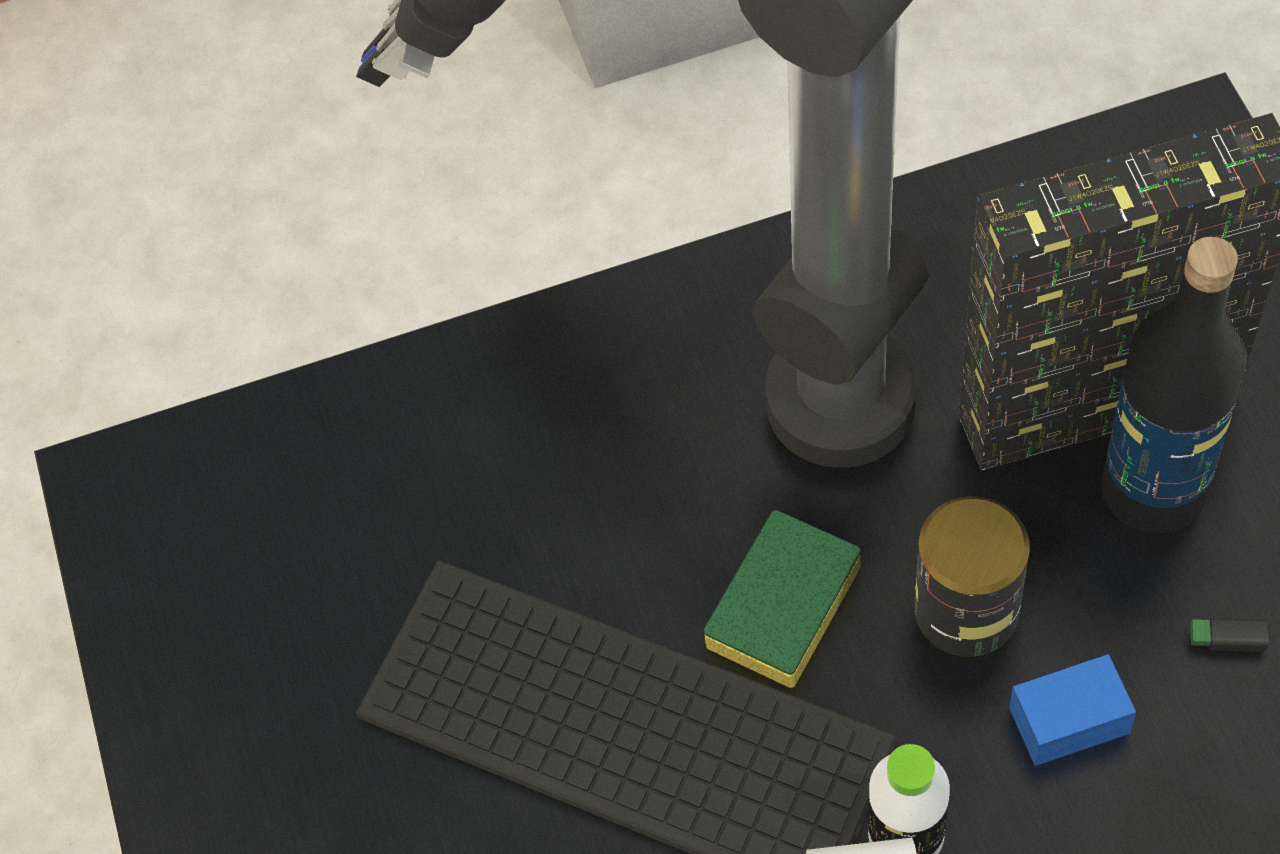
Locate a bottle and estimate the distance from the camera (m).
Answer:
[1176,399], 1.466 m

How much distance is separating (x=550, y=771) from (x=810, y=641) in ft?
0.66

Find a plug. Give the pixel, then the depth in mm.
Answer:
(1230,634), 1565 mm

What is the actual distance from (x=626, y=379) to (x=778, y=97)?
1263 mm

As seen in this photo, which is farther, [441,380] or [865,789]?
[441,380]

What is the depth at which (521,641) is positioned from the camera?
1.60 meters

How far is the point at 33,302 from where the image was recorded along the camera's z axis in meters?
2.84

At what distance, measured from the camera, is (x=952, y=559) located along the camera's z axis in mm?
1508

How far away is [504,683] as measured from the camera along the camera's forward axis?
1.59 m

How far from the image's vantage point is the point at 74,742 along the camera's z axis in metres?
2.54

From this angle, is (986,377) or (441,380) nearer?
(986,377)

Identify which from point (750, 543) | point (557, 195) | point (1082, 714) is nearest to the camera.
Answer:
point (1082, 714)

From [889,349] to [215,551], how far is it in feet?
1.72

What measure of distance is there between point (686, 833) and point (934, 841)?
16.8cm

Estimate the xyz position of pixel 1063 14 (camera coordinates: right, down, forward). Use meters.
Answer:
(0.553, -0.539, 2.943)

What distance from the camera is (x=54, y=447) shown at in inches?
68.33

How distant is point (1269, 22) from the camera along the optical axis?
2.91 metres

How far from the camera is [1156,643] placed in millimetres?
1585

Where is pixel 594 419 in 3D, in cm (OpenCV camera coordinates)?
(-3.5, -0.6, 171.0)
